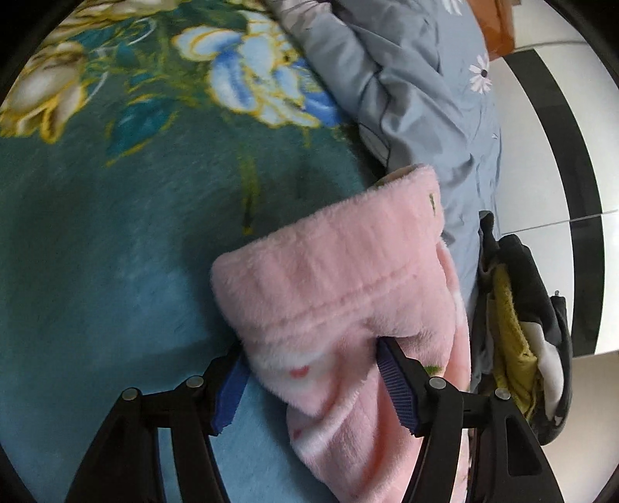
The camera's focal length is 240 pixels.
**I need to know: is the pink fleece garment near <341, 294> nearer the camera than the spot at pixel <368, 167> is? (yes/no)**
Yes.

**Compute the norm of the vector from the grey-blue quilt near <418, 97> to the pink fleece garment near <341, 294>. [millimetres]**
212 mm.

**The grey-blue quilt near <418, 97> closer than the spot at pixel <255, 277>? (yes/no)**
No.

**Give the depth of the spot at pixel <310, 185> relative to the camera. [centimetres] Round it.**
15 cm.

